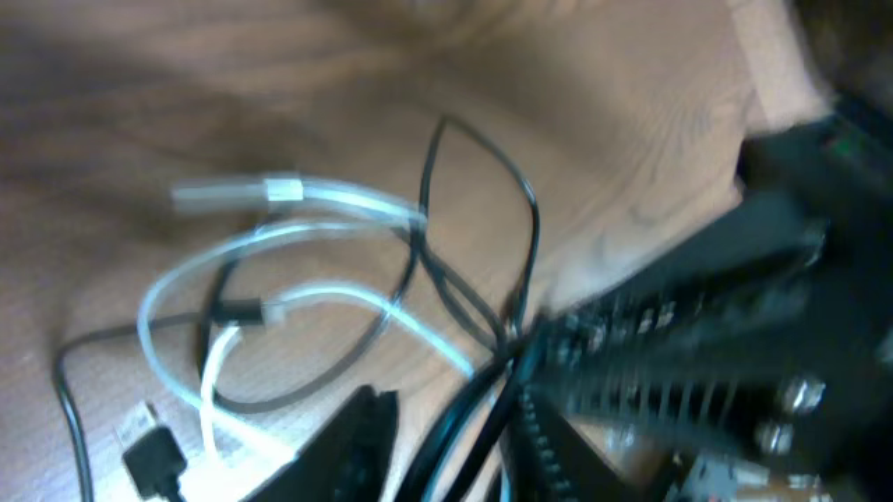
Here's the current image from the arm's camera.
left or right for the plug at (154,455)
left

From the hand camera, give the plug at (154,455)'s vertical offset from the gripper centerline.
0.088 m down

Distance the end effector must still advance to come level with the plug at (154,455)?
0.061 m

